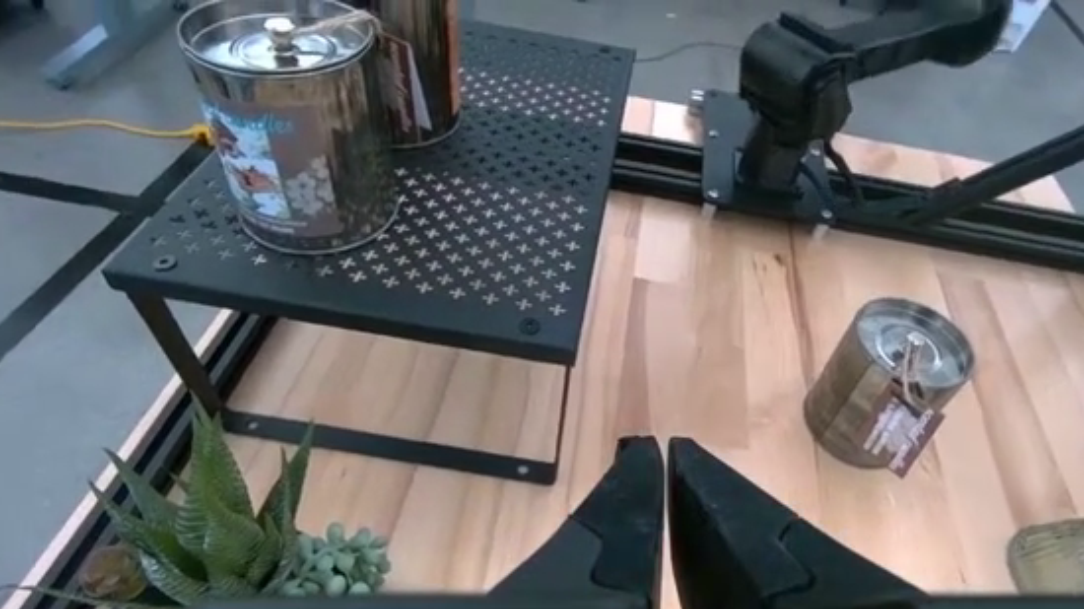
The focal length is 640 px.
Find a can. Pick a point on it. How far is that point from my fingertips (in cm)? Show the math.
Where the fingertips would meet: at (667, 473), depth ≈ 11.0 cm
Can: at (280, 56), depth ≈ 25.3 cm
Forward = object depth − fingertip depth = 25.3 − 11.0 = 14.3 cm
Right of the fingertips ≈ -14.1 cm
Down from the fingertips ≈ -14.1 cm
Total distance = √(forward² + right² + down²) = √(14.3² + (-14.1)² + (-14.1)²) = 24.5 cm
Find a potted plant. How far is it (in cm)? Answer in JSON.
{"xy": [202, 550], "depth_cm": 24.4}
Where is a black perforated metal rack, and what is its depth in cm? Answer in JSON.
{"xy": [470, 278], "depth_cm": 31.2}
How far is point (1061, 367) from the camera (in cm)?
53.2
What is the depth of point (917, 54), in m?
0.56
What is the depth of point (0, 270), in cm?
154.2
